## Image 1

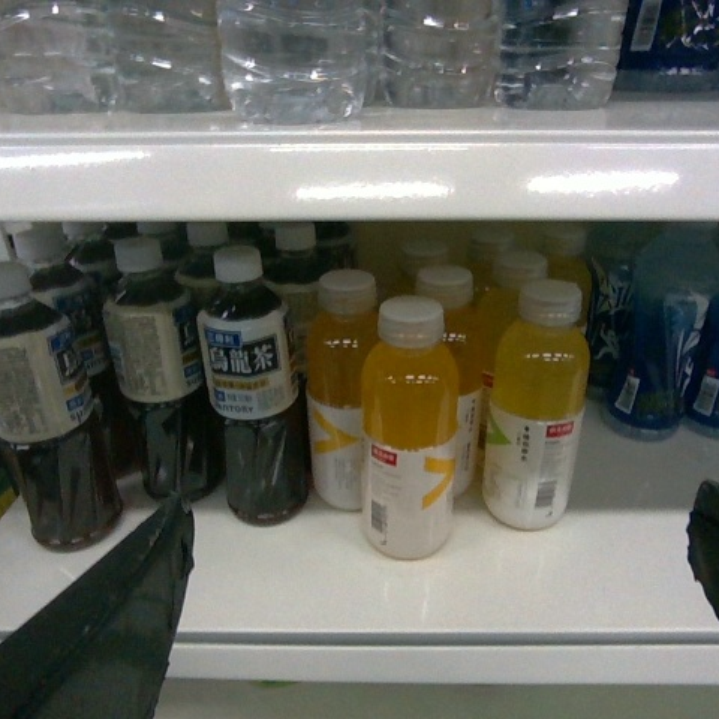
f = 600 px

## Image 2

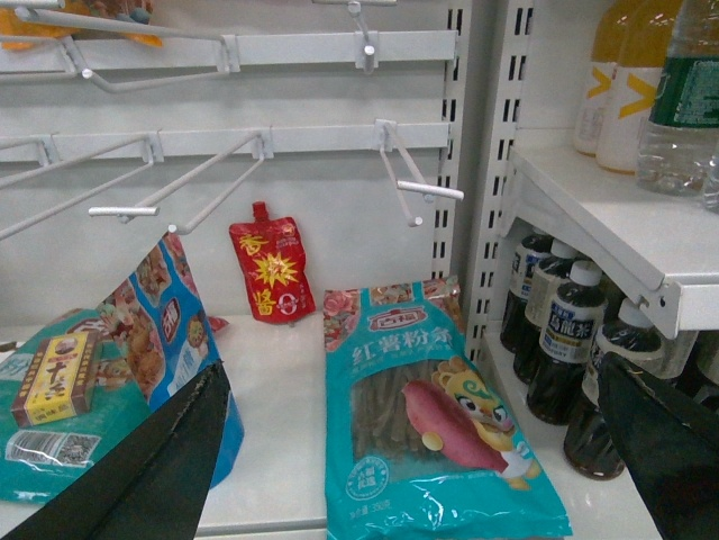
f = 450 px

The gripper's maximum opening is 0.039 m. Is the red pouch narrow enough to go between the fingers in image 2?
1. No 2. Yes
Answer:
1
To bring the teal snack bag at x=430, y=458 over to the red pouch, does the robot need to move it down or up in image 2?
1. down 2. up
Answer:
2
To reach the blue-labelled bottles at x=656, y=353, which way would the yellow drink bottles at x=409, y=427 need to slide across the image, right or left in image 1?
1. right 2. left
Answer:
1
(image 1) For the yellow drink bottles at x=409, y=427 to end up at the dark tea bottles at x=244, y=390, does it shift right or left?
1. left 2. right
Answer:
1
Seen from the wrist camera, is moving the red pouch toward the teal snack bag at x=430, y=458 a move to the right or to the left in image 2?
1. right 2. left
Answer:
1
